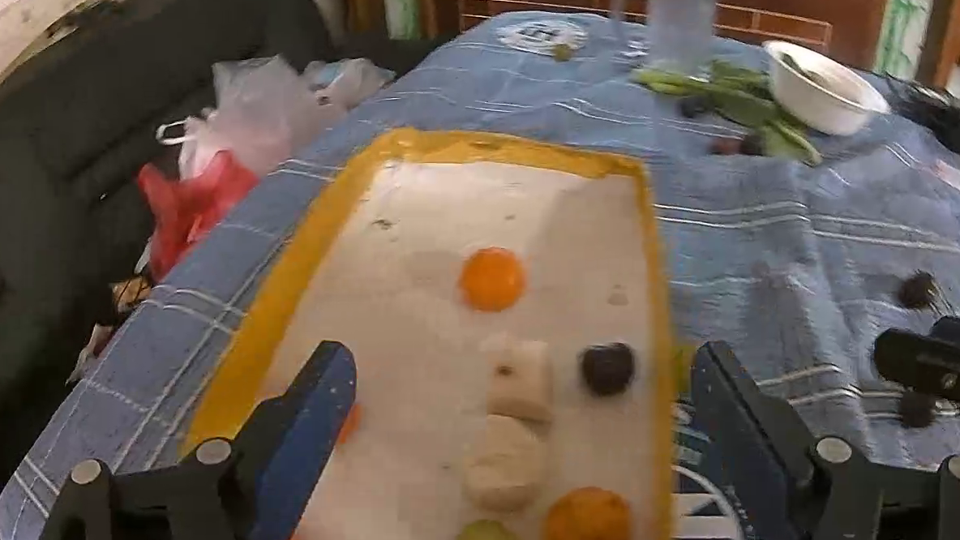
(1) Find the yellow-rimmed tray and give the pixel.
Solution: <284, 280>
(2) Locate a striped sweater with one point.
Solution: not found
